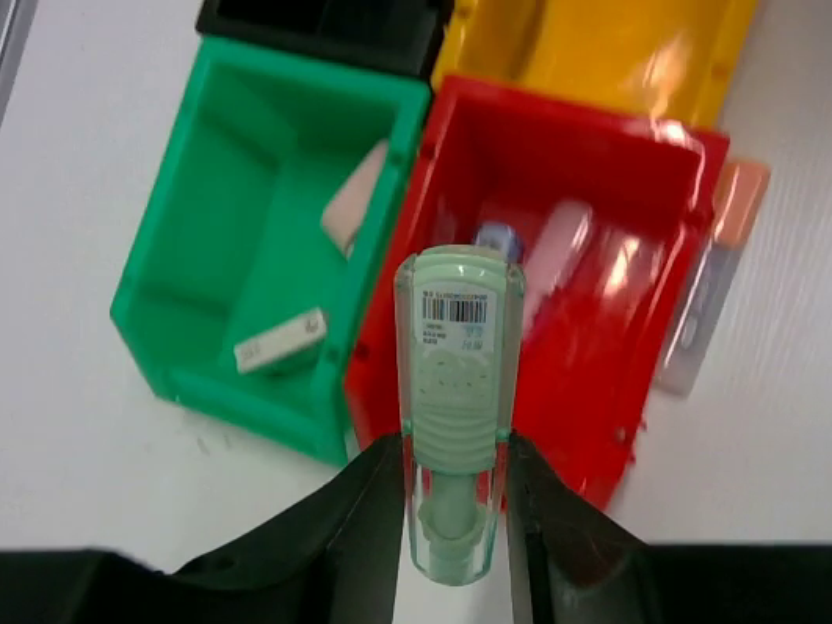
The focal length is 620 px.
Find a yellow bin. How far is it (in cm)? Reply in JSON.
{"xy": [658, 58], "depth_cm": 32.0}
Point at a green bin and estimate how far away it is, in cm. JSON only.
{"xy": [231, 257], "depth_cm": 34.1}
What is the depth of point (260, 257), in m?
0.358
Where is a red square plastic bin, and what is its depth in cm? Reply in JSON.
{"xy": [506, 152], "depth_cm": 28.8}
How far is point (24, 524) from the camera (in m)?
0.383
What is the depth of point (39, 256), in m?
0.395
